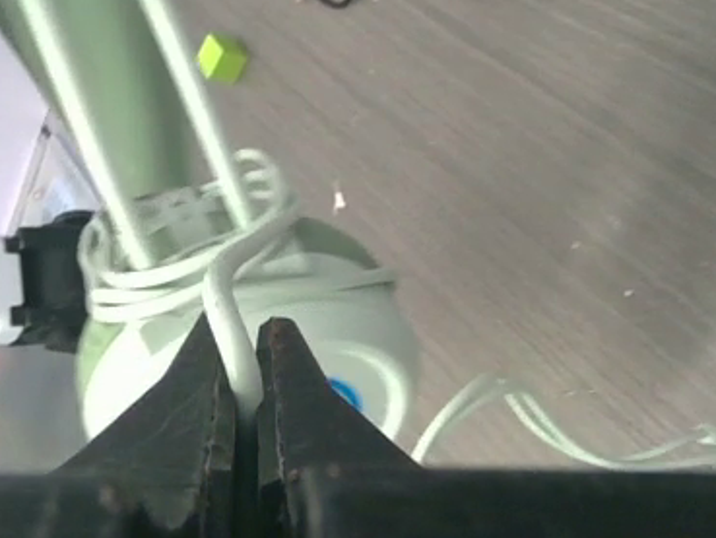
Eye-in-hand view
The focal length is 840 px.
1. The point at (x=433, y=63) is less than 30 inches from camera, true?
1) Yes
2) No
1
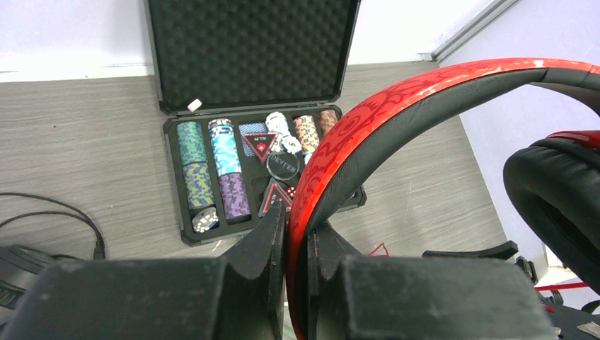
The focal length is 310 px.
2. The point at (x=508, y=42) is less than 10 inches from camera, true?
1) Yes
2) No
2
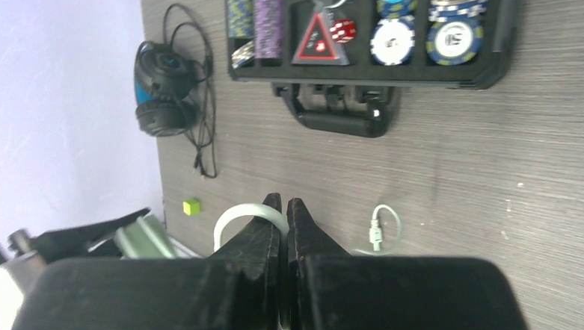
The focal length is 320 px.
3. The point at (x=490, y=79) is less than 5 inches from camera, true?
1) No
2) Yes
1
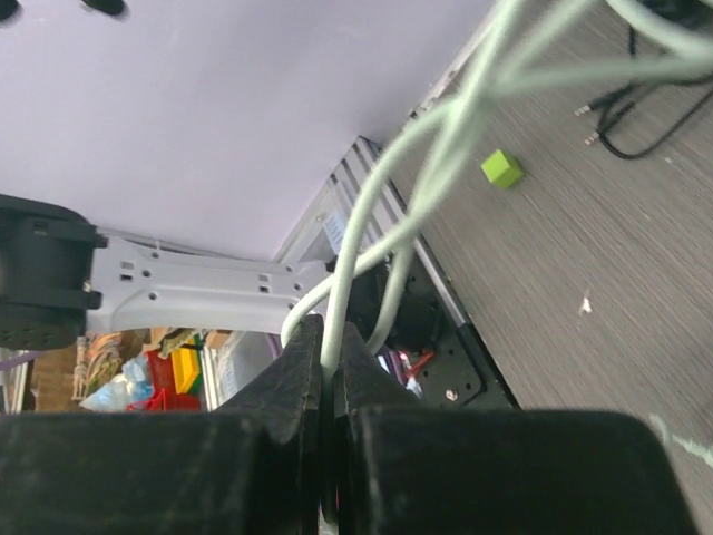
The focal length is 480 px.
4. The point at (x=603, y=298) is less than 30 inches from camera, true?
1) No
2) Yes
2
